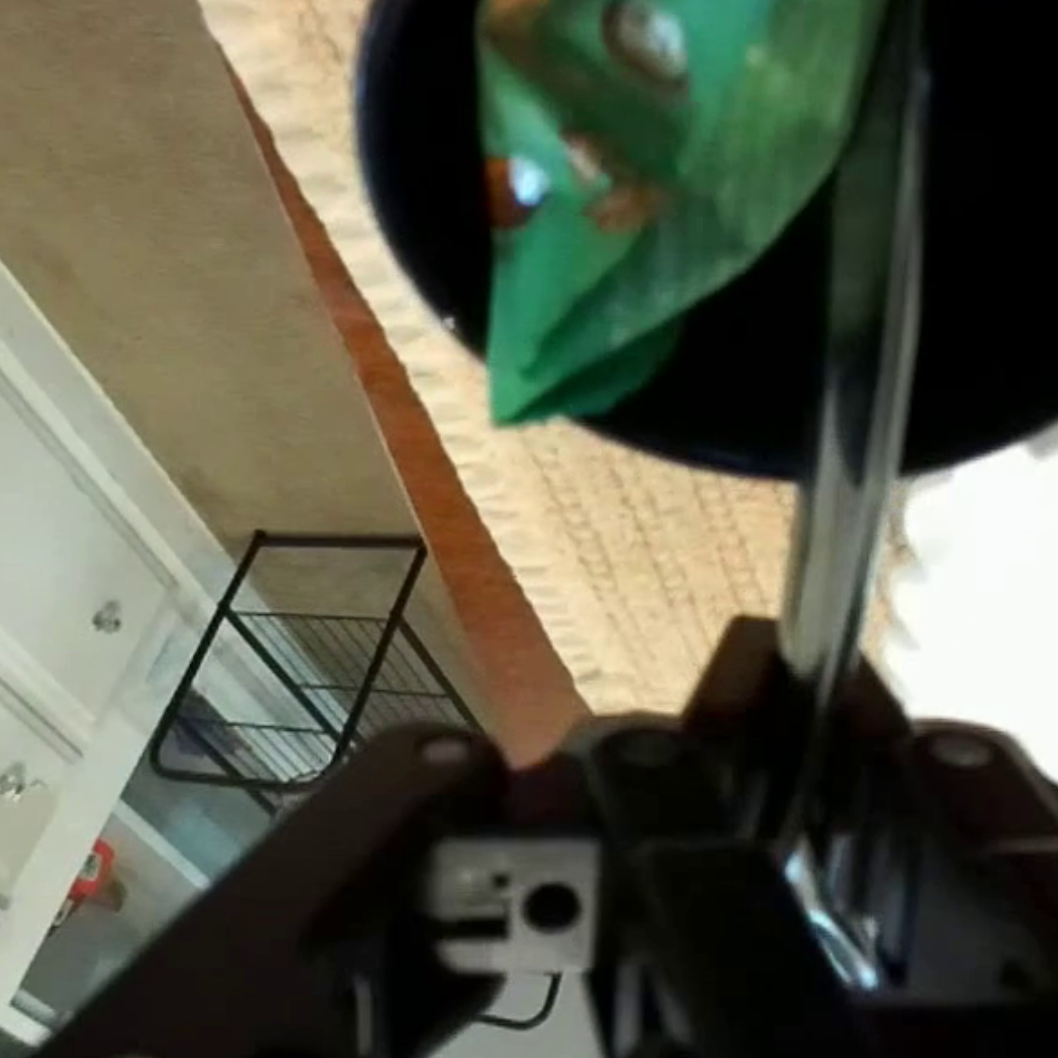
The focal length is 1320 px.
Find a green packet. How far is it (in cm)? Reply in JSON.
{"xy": [686, 134], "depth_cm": 12.9}
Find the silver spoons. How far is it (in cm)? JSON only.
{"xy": [858, 389], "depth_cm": 14.2}
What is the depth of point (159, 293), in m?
1.58
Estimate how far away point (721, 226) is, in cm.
13.3
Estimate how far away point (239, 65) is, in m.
0.26
